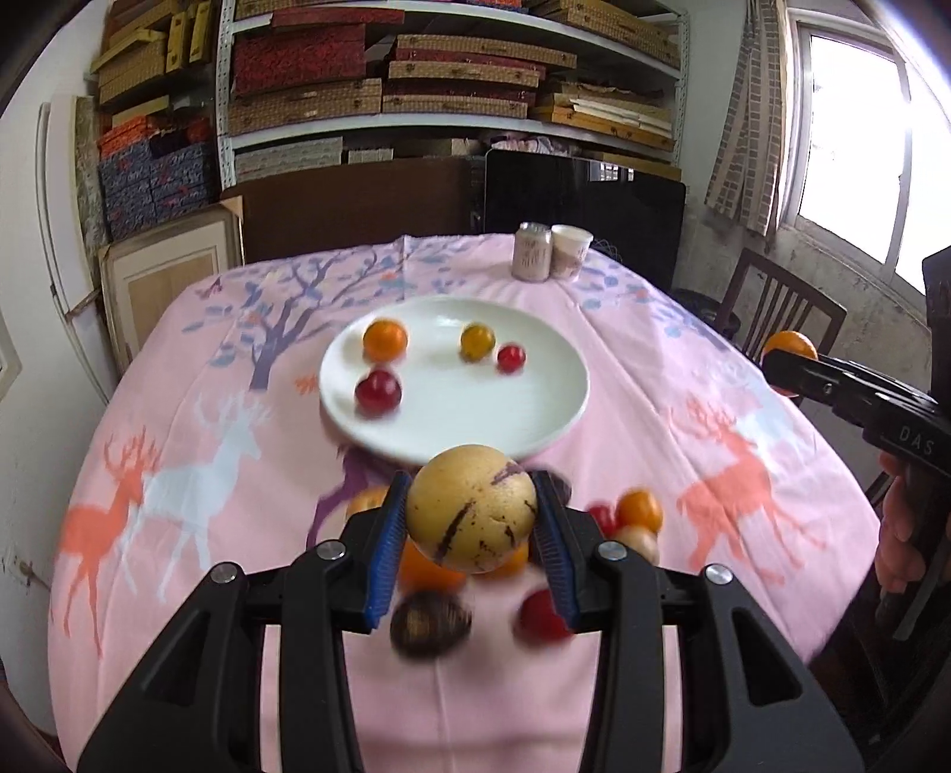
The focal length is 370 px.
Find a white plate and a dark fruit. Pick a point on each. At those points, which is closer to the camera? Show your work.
White plate: at (453, 401), depth ≈ 34.4 cm
Dark fruit: at (378, 393), depth ≈ 30.0 cm
Comparison: 30.0 < 34.4
Closer: dark fruit
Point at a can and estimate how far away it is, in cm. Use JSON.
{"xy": [533, 237], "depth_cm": 54.9}
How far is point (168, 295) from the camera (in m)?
0.93
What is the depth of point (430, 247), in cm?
69.0
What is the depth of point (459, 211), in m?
1.23
